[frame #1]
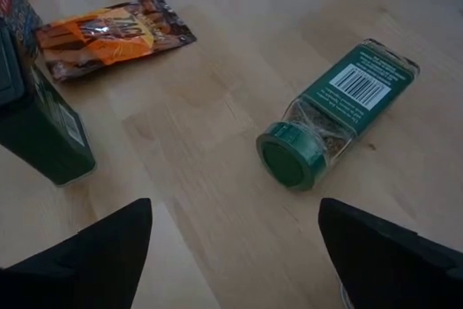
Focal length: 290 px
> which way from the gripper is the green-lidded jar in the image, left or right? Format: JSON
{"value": "right"}
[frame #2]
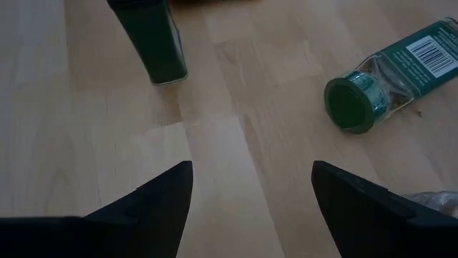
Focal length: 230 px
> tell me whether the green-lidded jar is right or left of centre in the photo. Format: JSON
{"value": "right"}
